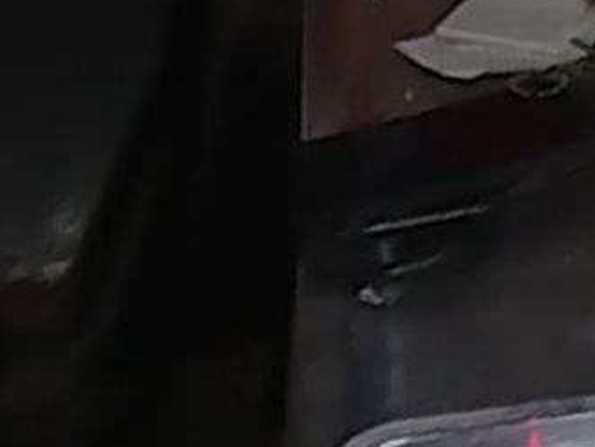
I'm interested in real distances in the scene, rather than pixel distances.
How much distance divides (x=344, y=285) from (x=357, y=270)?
10mm

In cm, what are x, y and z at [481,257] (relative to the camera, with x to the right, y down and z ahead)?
(8.9, 1.7, 64.1)

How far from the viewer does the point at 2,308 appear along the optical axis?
4.766ft

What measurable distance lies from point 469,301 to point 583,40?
10.69 inches

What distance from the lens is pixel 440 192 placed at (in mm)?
673

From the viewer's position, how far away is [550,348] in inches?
22.85

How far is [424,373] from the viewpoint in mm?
582

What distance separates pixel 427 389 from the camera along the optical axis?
1.888ft

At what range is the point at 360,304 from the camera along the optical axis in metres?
0.620

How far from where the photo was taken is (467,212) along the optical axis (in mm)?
661

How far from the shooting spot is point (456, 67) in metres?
0.834

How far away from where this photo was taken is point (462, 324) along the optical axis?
23.77 inches

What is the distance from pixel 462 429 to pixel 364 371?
80mm

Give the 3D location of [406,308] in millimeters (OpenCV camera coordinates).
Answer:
(50, 39, 616)

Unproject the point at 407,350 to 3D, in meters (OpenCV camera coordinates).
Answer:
(0.049, 0.056, 0.593)

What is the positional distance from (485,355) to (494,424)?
0.244ft

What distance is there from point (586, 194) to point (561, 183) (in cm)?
1.4
